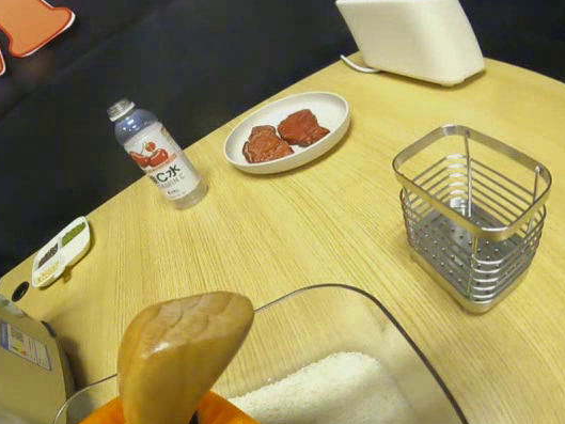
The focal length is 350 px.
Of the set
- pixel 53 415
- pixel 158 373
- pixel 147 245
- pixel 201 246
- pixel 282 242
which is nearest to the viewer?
pixel 158 373

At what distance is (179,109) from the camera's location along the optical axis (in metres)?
0.64

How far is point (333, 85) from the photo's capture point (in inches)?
23.45

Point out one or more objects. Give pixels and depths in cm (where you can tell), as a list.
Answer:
- rice tray (441, 412)
- spoon (182, 363): 7.8 cm
- holder (474, 214)

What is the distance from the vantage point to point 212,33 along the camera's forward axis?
58.0 cm

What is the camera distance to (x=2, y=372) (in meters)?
0.16

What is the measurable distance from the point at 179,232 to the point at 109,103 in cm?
36.0

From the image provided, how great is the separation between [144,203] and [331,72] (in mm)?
479

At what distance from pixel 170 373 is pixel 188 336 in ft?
0.04

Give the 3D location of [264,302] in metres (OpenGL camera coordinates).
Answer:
(-0.013, -0.090, -0.295)

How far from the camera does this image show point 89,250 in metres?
0.52

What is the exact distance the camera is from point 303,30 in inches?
25.14

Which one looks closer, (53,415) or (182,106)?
(53,415)

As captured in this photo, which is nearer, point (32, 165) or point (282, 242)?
point (282, 242)

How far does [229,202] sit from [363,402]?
328 mm

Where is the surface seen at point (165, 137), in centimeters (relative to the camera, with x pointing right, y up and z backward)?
(-14.7, 11.2, -41.8)

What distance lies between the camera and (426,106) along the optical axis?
16.82 inches

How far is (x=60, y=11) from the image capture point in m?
0.44
